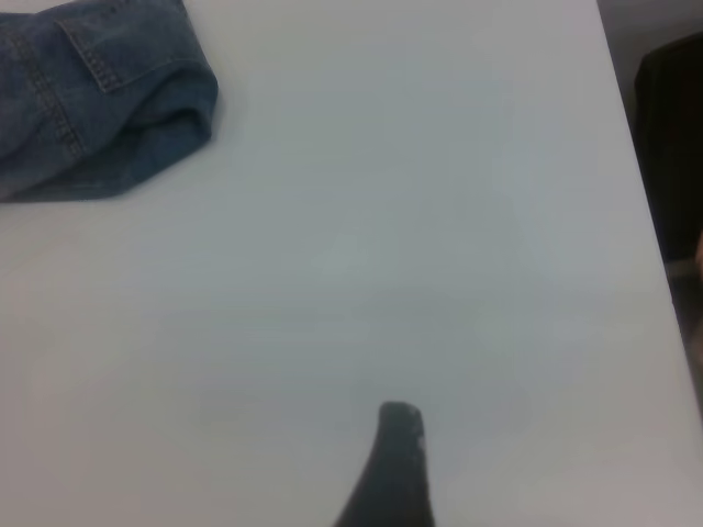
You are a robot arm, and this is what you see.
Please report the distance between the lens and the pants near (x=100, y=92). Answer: 54.9 centimetres
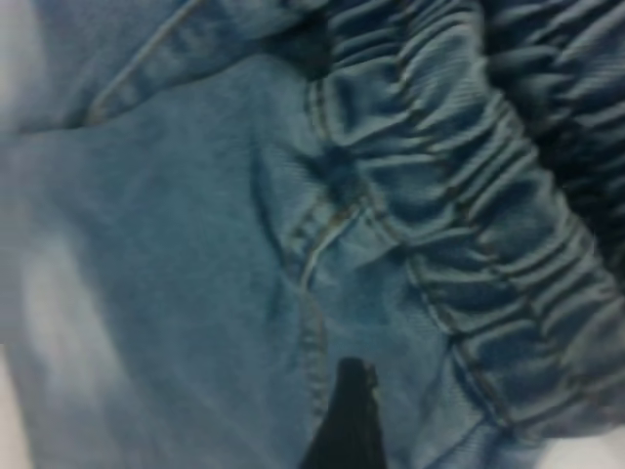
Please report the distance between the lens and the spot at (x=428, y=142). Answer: 15.3 centimetres
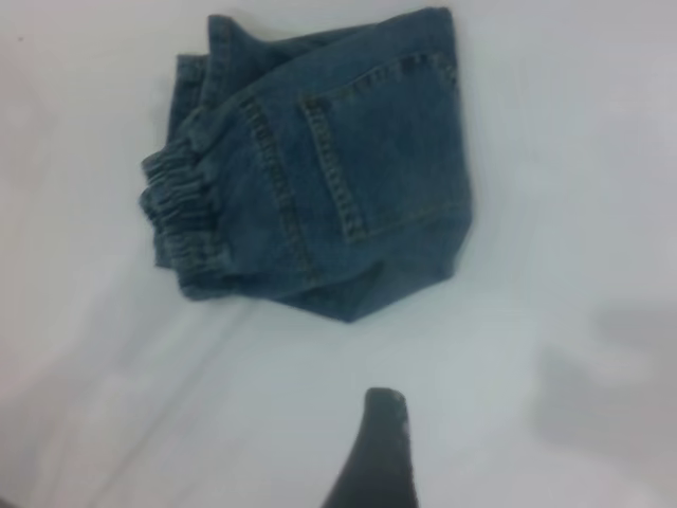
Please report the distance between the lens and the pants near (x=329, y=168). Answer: 49.9 centimetres
